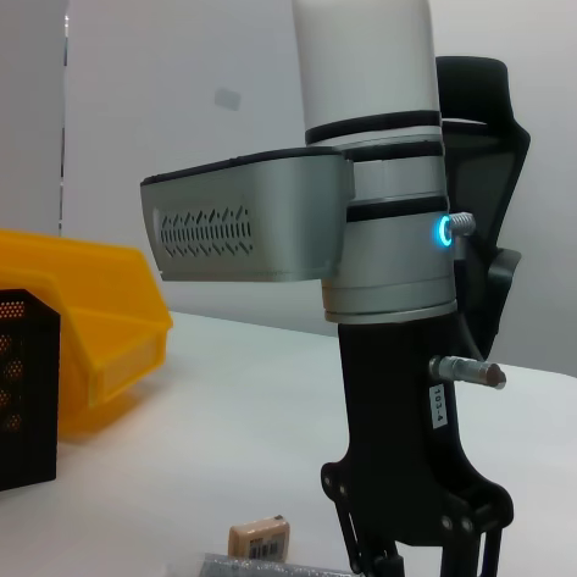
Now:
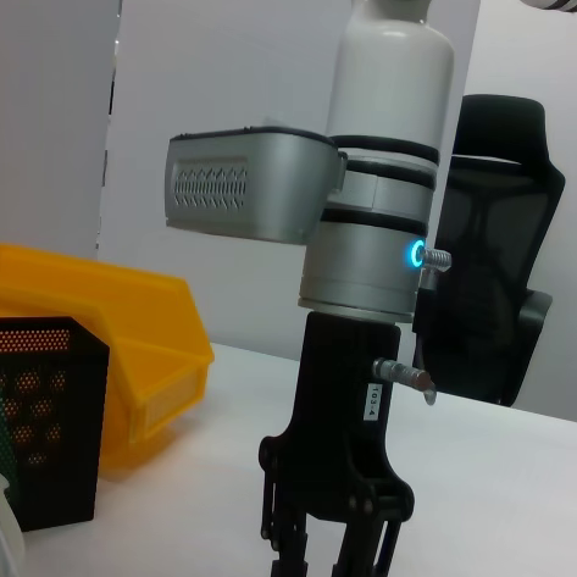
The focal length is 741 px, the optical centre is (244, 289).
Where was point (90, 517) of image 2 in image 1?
[53, 478]
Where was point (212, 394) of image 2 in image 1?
[177, 360]
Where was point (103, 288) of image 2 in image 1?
[61, 262]
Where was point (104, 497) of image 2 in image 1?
[65, 458]
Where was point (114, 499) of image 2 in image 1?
[76, 460]
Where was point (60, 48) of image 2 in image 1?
[8, 27]
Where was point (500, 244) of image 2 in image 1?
[469, 204]
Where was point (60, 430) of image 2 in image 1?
[17, 395]
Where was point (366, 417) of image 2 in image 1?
moved
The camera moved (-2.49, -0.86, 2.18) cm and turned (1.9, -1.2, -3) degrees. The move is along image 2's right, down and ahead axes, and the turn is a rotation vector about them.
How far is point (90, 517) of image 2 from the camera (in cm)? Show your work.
Match in image 1: (53, 478)
Lens distortion: small
Corrected for the turn = (53, 478) rotated by (-1.9, 1.2, 3) degrees = (58, 493)
Parallax in x = 58 - 90 = -32 px
Pixels from centre = 58 - 244 = -186 px
Depth = (focal length * move right - pixels from centre * move ahead) / parallax = (741 * (-2.49) - (-186) * 2.18) / (-32) = (-1845.09 - (-405.48)) / (-32) = -1439.61 / (-32) = 45.0 cm
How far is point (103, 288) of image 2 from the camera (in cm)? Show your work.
Match in image 1: (61, 262)
Lens distortion: small
Corrected for the turn = (61, 262) rotated by (-1.9, 1.2, 3) degrees = (79, 278)
Parallax in x = 79 - 103 = -24 px
Pixels from centre = 79 - 244 = -165 px
Depth = (focal length * move right - pixels from centre * move ahead) / parallax = (741 * (-2.49) - (-165) * 2.18) / (-24) = (-1845.09 - (-359.7)) / (-24) = -1485.39 / (-24) = 61.9 cm
